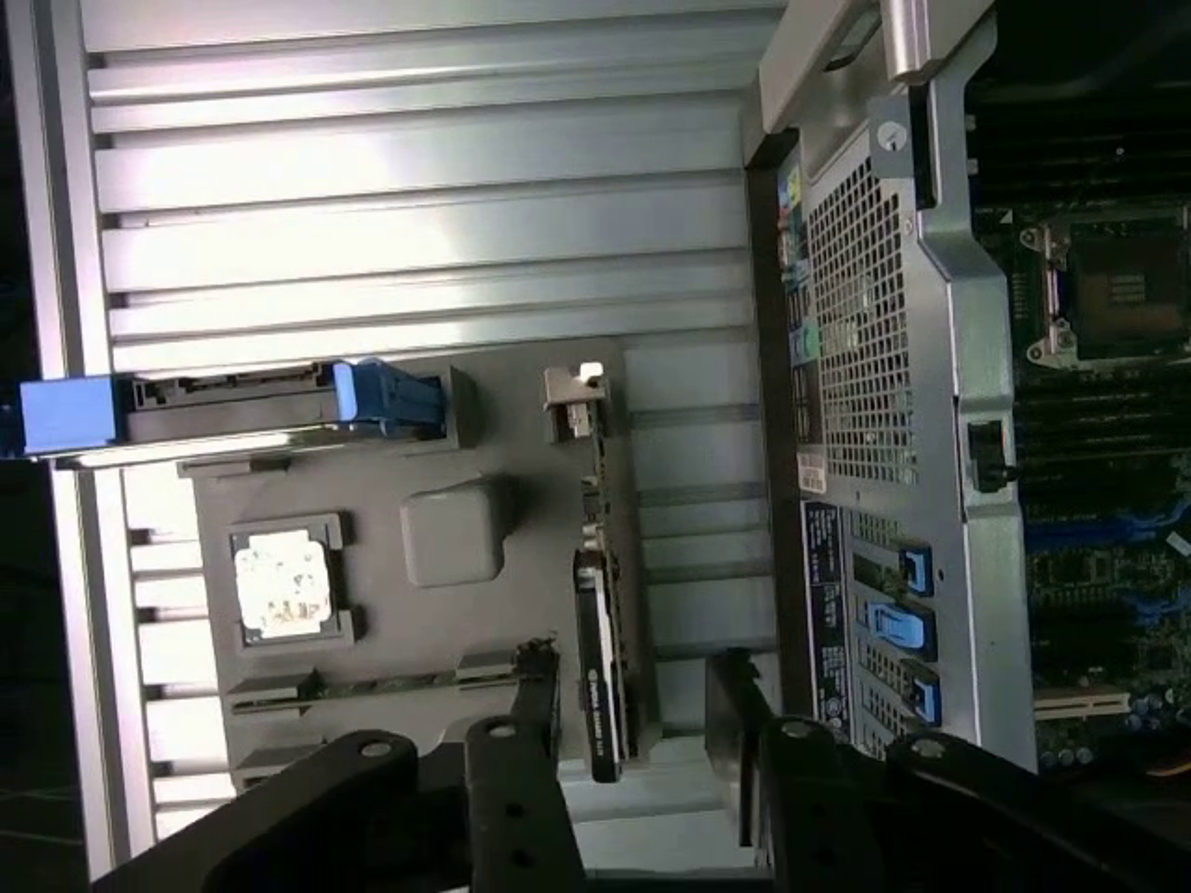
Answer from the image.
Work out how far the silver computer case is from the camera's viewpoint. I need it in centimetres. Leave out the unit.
24.4
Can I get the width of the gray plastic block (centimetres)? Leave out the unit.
3.2
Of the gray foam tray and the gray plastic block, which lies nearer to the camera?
gray plastic block
